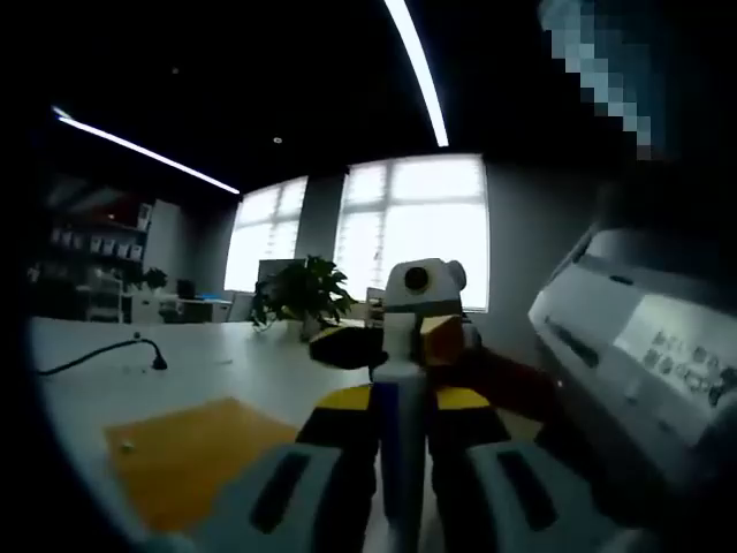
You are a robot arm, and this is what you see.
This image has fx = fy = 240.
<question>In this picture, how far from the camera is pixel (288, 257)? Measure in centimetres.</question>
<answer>About 335.5 cm.</answer>
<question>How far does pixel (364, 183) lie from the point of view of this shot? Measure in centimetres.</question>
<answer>About 314.5 cm.</answer>
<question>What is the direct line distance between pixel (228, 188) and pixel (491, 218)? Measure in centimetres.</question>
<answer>About 417.5 cm.</answer>
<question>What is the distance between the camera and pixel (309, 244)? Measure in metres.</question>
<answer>About 3.234 m.</answer>
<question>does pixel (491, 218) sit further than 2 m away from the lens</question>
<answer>Yes.</answer>
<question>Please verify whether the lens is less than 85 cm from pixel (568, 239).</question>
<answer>No.</answer>
